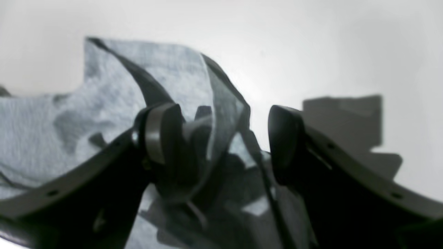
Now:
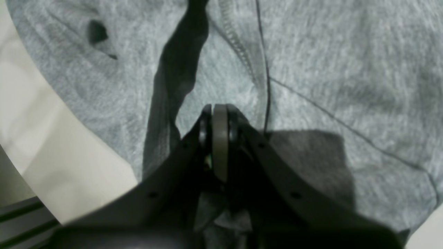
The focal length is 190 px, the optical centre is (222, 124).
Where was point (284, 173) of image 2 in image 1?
on the gripper
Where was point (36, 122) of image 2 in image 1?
out of view
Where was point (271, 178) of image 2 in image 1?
on the gripper
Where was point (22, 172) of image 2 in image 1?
out of view
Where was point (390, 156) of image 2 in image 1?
out of view
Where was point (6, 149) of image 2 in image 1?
out of view
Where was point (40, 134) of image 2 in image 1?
out of view
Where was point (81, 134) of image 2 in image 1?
out of view
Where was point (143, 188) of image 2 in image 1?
on the gripper
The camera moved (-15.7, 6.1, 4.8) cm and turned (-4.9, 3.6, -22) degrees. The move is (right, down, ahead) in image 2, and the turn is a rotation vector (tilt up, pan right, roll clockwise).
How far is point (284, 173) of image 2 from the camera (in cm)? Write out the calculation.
Match in image 1: it moves with the camera, so can't triangulate
Depth by eye ~ 6.7 cm
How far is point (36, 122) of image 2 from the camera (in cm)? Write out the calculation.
Match in image 1: out of view, so can't triangulate
Depth by eye ~ 18.1 cm
